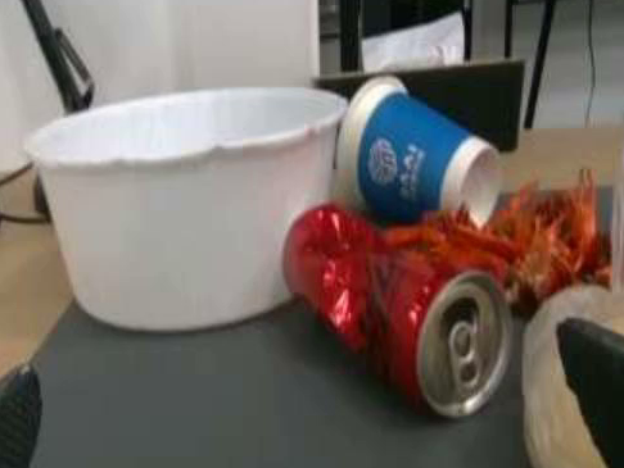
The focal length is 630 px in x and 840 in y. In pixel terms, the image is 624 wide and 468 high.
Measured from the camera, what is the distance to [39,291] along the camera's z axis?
18.61 inches

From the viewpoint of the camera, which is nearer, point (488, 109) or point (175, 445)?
point (175, 445)

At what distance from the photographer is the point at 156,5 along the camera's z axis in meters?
0.801

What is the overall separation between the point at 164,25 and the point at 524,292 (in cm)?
57.4

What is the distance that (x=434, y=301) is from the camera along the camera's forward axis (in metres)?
0.284

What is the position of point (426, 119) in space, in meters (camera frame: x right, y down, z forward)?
(0.090, -0.067, 0.519)

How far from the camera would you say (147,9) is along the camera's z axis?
802 millimetres

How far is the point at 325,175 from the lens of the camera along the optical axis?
410 millimetres

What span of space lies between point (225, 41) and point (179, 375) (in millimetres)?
485

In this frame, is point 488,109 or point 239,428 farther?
point 488,109

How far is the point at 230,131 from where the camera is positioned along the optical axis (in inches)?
21.61

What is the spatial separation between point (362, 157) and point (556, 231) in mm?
163

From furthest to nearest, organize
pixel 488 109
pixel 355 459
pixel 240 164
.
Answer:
pixel 488 109 → pixel 240 164 → pixel 355 459

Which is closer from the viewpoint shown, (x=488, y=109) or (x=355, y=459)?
(x=355, y=459)

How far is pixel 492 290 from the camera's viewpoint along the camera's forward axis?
298 millimetres

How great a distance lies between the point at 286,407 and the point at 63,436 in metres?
0.113

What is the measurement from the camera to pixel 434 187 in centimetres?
49.4

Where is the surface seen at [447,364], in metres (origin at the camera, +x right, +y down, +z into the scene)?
(0.061, 0.045, 0.290)

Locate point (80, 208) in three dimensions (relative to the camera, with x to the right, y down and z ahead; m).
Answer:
(-0.139, -0.012, 0.364)

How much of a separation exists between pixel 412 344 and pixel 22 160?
28.70 inches

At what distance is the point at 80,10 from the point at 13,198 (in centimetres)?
21.0

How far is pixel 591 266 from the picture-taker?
1.332 ft

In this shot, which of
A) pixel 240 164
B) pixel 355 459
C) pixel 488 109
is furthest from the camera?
pixel 488 109
